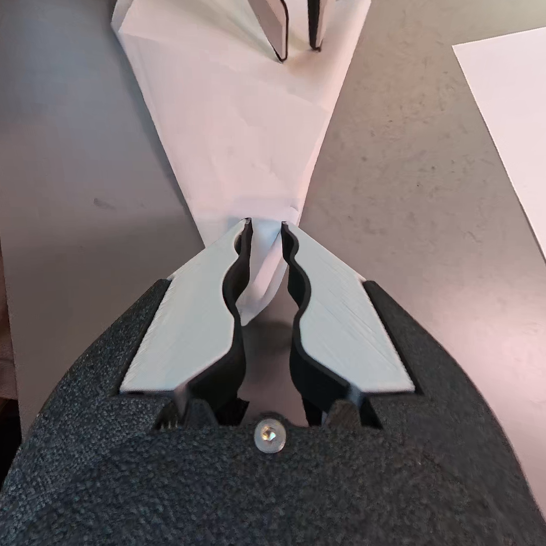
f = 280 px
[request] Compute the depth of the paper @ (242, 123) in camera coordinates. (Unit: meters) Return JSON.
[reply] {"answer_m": 0.161}
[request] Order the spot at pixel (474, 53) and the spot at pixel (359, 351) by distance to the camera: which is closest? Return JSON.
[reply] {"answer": "spot at pixel (359, 351)"}
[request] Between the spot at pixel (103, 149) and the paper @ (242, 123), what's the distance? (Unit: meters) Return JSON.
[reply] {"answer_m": 0.079}
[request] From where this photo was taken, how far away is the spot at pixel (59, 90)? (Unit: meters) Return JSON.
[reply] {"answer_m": 0.151}
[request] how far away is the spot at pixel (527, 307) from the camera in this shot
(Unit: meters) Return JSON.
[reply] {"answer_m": 0.172}
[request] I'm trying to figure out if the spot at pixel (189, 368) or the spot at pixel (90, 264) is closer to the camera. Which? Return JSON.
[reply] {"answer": "spot at pixel (189, 368)"}
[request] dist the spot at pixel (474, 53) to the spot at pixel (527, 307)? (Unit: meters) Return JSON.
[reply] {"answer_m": 0.172}
